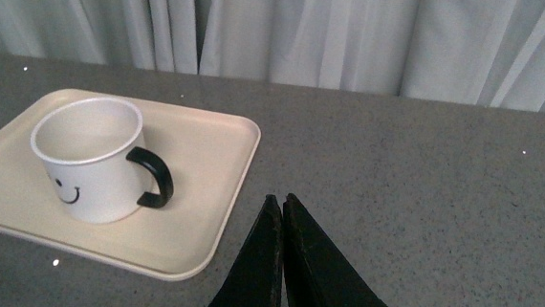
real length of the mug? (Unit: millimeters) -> 119 millimeters
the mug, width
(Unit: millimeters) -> 83 millimeters
